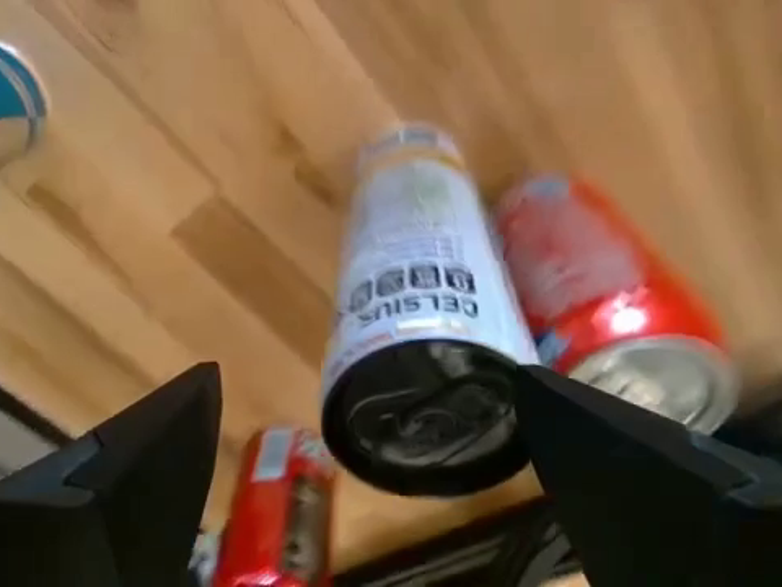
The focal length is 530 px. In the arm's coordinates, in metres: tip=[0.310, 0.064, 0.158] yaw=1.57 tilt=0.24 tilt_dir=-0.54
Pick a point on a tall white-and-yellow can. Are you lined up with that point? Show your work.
Tall white-and-yellow can: pixel (427, 310)
Going straight down, the gripper lands at: (384, 339)
Error right in the image ~ 0.010 m
Error up in the image ~ 0.005 m
Image right, in the arm's axes = (cos(yaw), sin(yaw)) = (cos(1.57), sin(1.57)) = (0.001, 1.000)
Image up, in the arm's axes = (-sin(yaw), cos(yaw)) = (-1.000, 0.001)
Move = error right * image right + error up * image up = 0.010 * (0.001, 1.000) + 0.005 * (-1.000, 0.001) = (-0.005, 0.010) m
Goal = tip + move = (0.310, 0.064) + (-0.005, 0.010) = (0.305, 0.074) m
Length of the move = sqrt((-0.005)**2 + 0.010**2) = 0.011 m
Lined up (within 0.02 m)? 0.011 < 0.02, so yes
